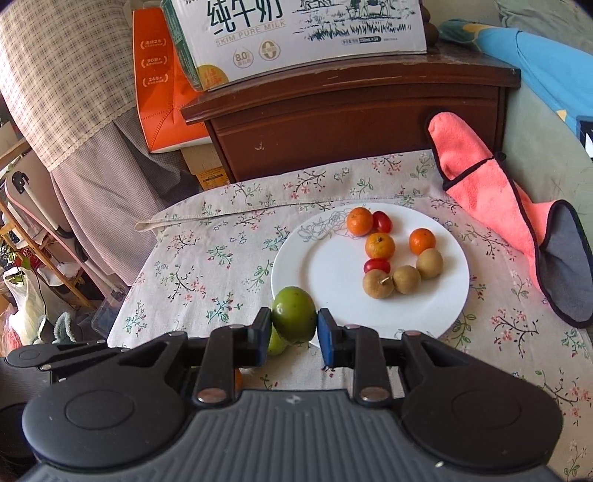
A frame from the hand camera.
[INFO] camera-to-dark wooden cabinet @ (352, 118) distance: 33.9 centimetres
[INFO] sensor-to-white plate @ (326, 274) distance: 28.7 centimetres
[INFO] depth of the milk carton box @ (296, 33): 29.6 centimetres
